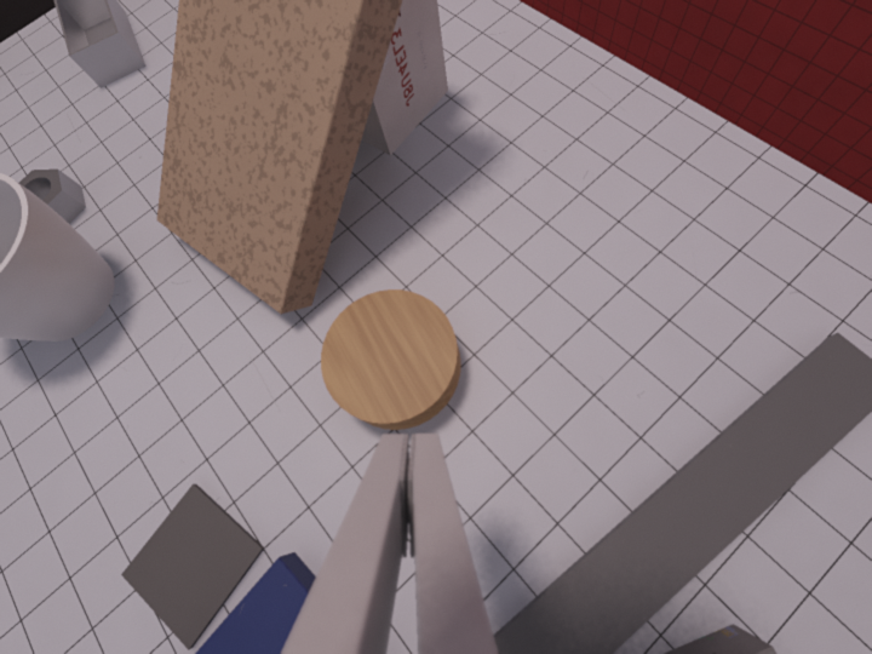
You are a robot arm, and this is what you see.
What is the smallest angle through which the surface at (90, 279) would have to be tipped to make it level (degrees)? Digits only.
77

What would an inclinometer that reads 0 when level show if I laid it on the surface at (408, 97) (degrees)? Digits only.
90

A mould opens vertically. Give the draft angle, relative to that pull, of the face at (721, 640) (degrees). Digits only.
0

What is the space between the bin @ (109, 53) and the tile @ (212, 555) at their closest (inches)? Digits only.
11.7

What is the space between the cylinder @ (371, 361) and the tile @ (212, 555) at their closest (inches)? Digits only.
2.7

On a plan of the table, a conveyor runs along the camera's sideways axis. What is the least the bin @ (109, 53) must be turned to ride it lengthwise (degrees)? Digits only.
62

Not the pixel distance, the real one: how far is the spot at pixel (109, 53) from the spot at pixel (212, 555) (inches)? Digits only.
13.1

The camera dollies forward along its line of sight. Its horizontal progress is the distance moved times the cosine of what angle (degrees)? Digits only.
69

